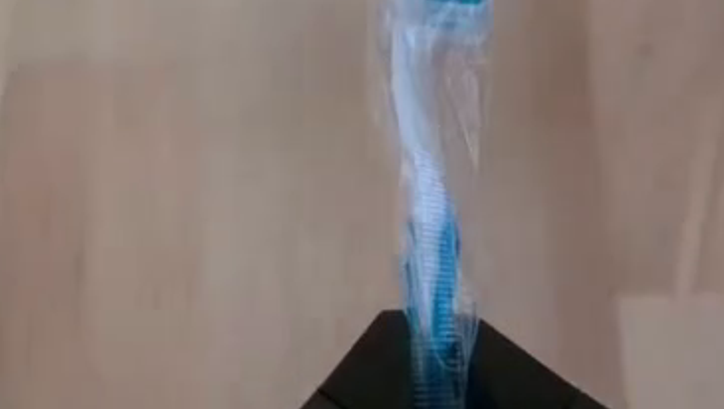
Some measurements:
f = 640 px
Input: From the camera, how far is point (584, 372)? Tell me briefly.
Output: That's 139 mm.
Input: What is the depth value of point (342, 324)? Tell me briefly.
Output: Roughly 139 mm.
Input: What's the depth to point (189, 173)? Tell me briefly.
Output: It's 145 mm away.
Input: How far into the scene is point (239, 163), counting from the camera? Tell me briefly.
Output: Point (239, 163) sits about 146 mm away.
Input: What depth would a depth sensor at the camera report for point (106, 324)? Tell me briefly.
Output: 137 mm from the camera.
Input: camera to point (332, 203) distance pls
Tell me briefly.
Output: Approximately 145 mm.
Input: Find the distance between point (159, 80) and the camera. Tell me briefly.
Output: Somewhere near 150 mm.
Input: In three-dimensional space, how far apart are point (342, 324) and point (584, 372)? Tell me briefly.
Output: 54 mm or so.
